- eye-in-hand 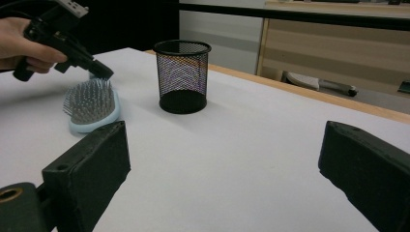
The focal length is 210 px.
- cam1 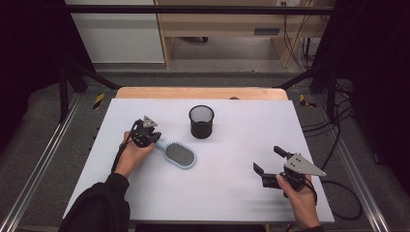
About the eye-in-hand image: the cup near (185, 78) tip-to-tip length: 122 mm.
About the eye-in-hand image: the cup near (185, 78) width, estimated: 74 mm.
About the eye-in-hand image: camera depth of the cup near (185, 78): 305 mm.
